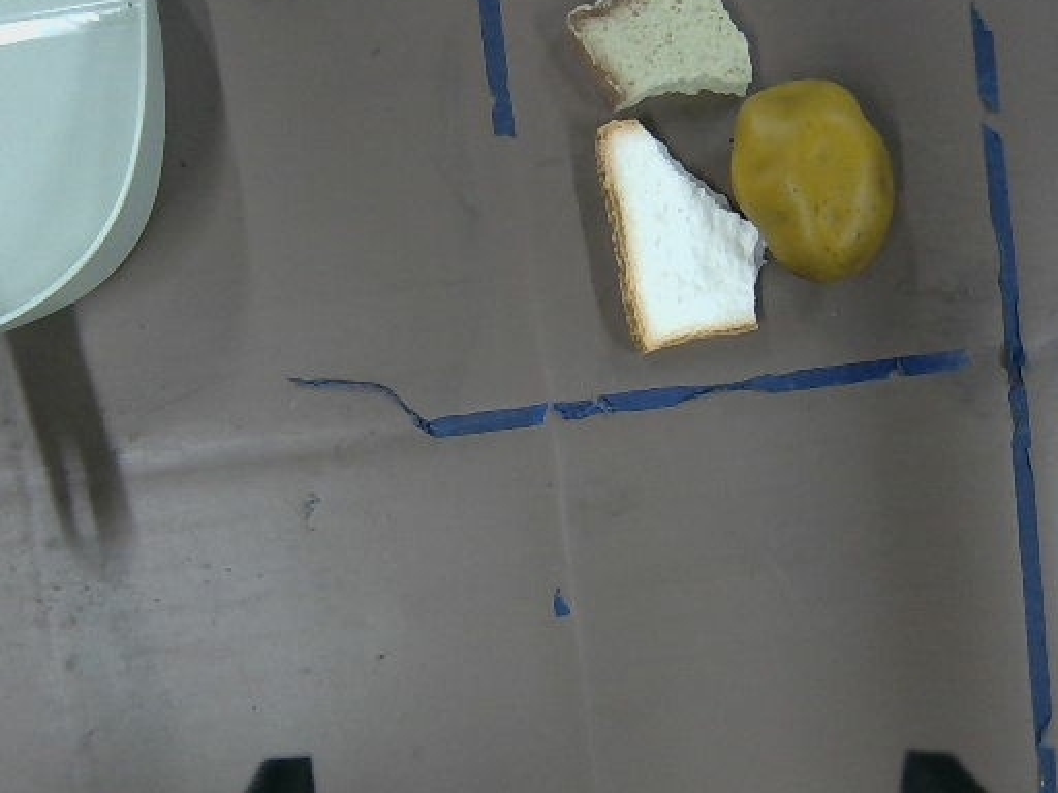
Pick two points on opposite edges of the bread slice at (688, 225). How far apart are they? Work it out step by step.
Physical span ≈ 6.0 cm
Opposite edges: (612, 240), (737, 216)
Span in pixels = √((737 - 612)² + (240 - 216)²) = 127 px
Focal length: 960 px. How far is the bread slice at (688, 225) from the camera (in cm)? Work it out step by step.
Depth = focal length × physical span / span in pixels = 960 × 6.0 / 127 = 45.4 cm
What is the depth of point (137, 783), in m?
0.48
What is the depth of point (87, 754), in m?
0.47
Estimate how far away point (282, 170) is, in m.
0.46
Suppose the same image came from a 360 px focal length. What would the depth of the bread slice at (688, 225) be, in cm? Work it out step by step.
Depth = focal length × physical span / span in pixels = 360 × 6.0 / 127 = 17.0 cm
